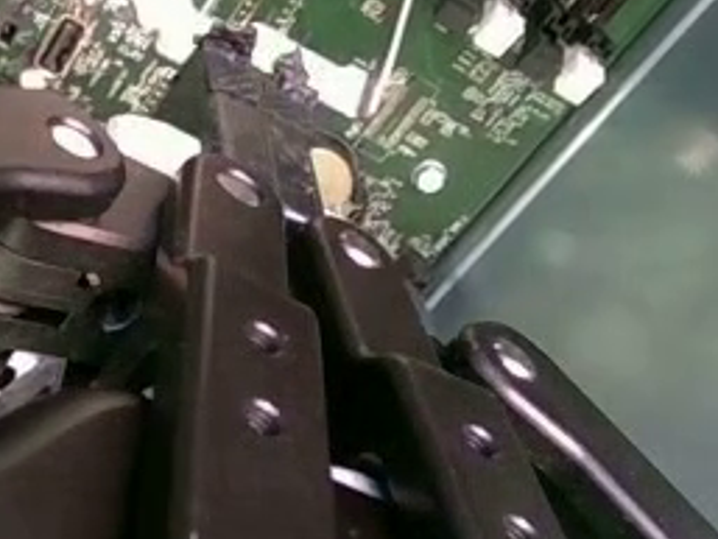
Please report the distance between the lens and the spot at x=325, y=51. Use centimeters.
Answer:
Approximately 23.8 cm.
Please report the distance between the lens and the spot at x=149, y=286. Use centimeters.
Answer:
11.3 cm from the camera.
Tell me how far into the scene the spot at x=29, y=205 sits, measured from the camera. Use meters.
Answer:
It's about 0.102 m away.
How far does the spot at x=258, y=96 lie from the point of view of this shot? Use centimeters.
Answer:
The depth is 15.4 cm.
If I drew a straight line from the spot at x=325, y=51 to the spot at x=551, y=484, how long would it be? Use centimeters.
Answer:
Roughly 14.1 cm.
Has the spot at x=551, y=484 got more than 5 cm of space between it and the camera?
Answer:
yes
